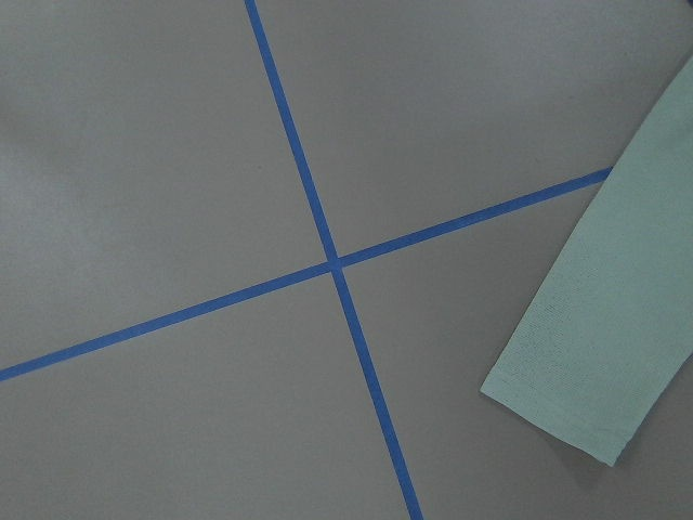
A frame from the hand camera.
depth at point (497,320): 439 millimetres.
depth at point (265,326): 453 millimetres.
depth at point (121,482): 439 millimetres.
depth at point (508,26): 488 millimetres.
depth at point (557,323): 433 millimetres.
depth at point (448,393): 431 millimetres.
